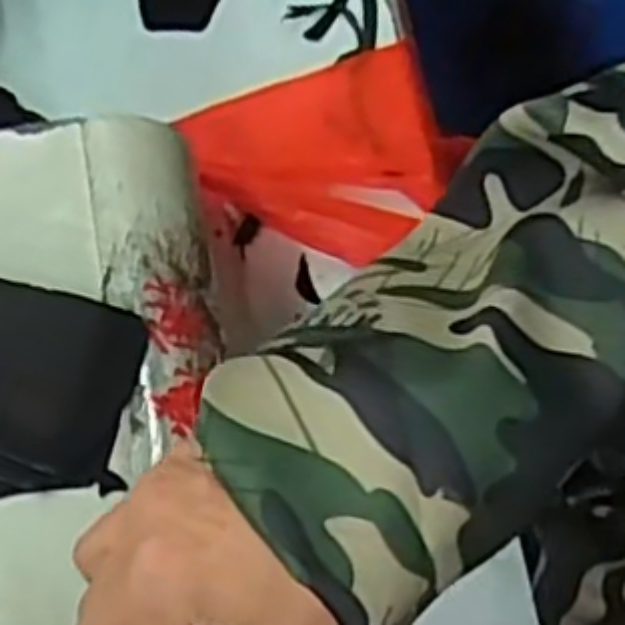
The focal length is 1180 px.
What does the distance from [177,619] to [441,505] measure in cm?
8.8

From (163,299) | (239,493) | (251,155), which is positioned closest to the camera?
(239,493)

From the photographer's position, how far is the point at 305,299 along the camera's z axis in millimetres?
628

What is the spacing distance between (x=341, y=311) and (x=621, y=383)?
9.9 cm

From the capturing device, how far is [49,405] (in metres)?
0.441

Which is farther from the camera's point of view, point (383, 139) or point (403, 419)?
point (383, 139)

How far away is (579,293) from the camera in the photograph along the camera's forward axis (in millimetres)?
377

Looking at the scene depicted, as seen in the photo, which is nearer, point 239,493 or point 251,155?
point 239,493

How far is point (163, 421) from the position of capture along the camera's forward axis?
0.454 metres

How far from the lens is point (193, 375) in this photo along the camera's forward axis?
465mm

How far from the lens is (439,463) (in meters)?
0.350

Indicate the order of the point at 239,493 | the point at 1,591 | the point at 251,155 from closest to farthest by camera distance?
the point at 239,493, the point at 1,591, the point at 251,155

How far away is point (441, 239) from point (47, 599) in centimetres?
20.6

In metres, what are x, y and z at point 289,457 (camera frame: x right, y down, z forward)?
(-0.007, 0.044, 0.355)

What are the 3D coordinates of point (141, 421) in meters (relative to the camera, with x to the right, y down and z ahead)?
(-0.066, 0.042, 0.451)

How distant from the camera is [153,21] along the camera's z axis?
661 millimetres

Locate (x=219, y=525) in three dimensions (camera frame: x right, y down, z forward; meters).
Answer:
(-0.028, 0.065, 0.354)

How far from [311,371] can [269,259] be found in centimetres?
26.2

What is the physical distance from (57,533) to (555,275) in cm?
20.3

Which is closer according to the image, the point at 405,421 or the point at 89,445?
the point at 405,421

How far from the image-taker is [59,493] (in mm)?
438

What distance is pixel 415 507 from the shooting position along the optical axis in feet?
1.148

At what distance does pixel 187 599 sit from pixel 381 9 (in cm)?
43.0
